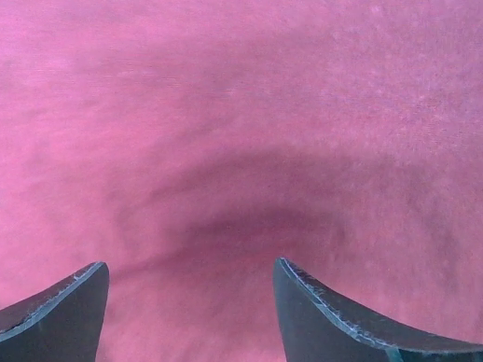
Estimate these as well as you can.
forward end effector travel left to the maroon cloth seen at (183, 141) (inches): 2.2
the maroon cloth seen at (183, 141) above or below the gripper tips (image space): above
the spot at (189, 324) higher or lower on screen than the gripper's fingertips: lower
